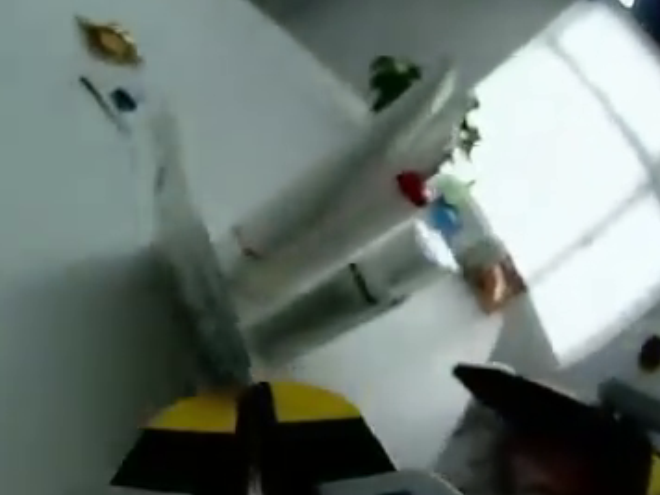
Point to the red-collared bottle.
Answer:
[416,195]

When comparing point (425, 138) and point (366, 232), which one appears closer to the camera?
point (425, 138)

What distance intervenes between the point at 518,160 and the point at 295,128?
2.089 metres

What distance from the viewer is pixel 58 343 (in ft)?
0.430

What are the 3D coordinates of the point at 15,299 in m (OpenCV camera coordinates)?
(-0.124, 0.026, 0.122)

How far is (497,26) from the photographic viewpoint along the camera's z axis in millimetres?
2243

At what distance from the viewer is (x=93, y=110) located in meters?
0.217

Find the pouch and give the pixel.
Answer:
(199, 280)

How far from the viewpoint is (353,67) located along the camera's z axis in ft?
8.838

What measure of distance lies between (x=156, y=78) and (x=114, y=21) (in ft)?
0.286

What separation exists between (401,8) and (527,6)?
0.973 m

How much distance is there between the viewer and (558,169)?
2.104m

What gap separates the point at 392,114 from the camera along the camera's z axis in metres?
0.185

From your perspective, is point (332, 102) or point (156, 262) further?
point (332, 102)

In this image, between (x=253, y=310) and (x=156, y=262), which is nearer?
(x=156, y=262)

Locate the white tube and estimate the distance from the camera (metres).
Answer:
(347, 186), 0.207 metres

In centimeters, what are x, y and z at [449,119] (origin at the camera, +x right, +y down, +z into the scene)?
(7.0, -6.8, 20.7)

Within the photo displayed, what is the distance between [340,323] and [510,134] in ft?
7.990

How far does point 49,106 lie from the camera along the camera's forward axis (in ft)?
0.599

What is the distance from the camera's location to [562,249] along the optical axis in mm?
2084
